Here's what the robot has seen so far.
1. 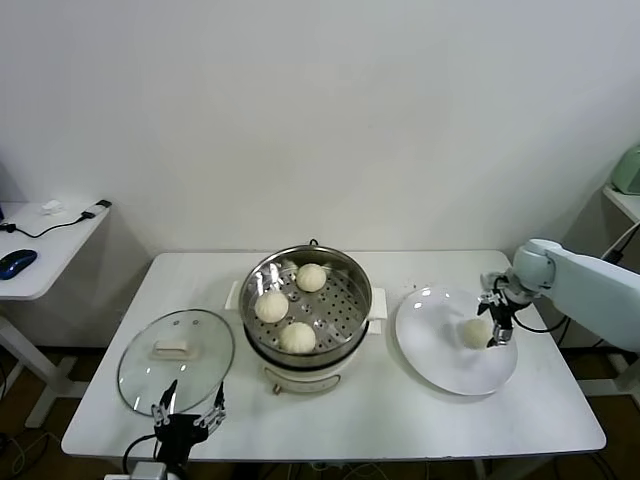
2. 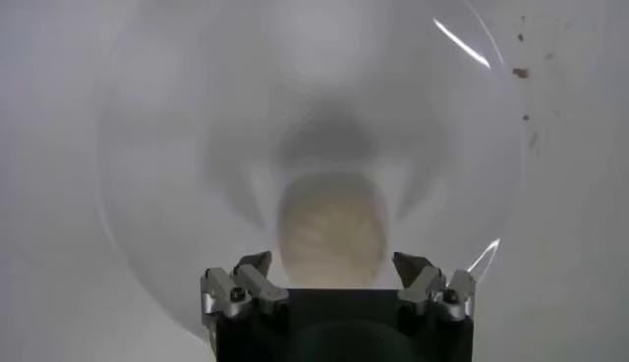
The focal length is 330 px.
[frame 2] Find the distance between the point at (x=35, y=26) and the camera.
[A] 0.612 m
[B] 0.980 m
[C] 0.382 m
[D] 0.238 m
D
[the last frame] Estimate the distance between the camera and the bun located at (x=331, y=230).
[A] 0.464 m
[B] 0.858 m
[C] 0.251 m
C
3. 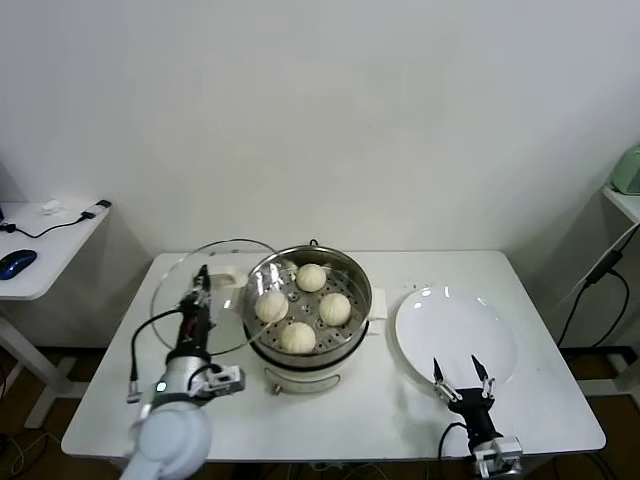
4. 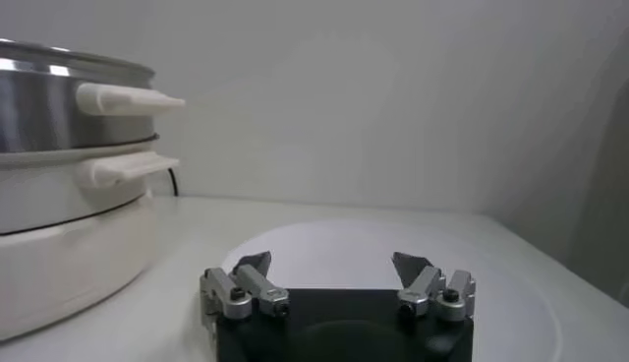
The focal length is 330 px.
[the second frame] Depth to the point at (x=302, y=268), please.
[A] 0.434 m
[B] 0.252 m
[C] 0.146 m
B
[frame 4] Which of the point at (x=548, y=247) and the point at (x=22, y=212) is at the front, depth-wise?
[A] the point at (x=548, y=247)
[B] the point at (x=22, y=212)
B
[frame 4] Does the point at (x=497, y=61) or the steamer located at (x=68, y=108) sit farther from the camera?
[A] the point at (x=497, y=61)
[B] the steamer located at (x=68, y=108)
A
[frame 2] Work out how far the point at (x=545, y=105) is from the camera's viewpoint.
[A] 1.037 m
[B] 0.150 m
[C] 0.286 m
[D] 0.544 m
C
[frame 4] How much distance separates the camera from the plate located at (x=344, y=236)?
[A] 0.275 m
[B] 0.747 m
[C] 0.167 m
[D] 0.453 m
D
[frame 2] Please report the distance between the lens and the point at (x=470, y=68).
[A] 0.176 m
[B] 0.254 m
B
